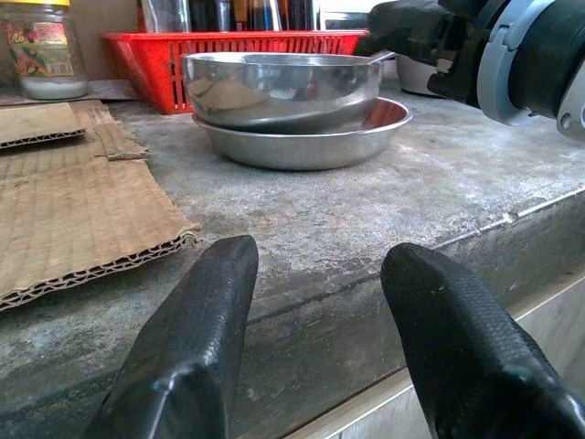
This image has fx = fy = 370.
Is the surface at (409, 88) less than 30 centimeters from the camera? No.
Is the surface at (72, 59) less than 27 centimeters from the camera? No.
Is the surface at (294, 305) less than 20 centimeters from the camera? Yes.
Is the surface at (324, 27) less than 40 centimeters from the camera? No.
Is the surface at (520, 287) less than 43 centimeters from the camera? Yes.
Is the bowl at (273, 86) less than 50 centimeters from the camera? Yes.
